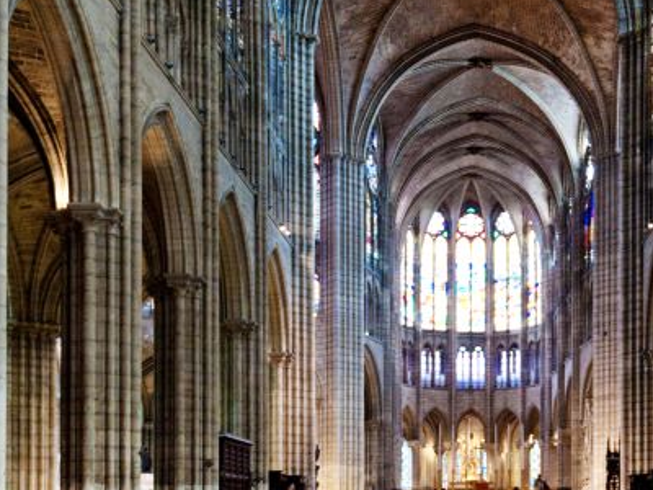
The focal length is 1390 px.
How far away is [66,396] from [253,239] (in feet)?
51.5

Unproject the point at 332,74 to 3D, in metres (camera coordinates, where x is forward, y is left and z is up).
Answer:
(59.66, -0.27, 7.28)

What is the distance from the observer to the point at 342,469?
57.1 metres

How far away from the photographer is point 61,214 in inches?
1017

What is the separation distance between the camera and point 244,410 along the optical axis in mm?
39988

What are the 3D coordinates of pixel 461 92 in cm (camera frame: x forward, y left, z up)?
(7195, -700, 795)

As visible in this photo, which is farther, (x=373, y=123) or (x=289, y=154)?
(x=373, y=123)

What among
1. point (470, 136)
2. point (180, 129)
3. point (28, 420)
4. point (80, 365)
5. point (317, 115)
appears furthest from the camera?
point (470, 136)

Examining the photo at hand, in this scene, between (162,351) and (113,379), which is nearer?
(113,379)

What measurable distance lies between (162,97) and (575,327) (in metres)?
47.0

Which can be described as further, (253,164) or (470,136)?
(470,136)

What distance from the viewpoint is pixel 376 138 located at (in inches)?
2829

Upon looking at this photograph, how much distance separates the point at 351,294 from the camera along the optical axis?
60966 millimetres

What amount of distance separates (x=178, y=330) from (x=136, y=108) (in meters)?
7.89

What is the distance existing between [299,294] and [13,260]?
12.5 meters

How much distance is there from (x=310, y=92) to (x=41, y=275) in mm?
13671

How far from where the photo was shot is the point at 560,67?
61.4 meters

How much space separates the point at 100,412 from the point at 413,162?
181 ft

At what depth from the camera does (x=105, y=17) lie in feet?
84.4

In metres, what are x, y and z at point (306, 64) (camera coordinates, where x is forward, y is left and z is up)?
(50.07, 0.70, 6.44)

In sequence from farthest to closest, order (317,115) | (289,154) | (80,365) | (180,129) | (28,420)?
(317,115) > (289,154) > (28,420) > (180,129) > (80,365)

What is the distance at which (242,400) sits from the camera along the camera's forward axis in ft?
132

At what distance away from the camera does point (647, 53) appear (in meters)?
48.4
